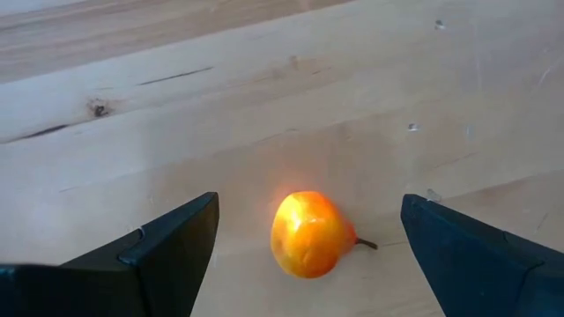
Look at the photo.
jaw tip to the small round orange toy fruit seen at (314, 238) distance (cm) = 1.5
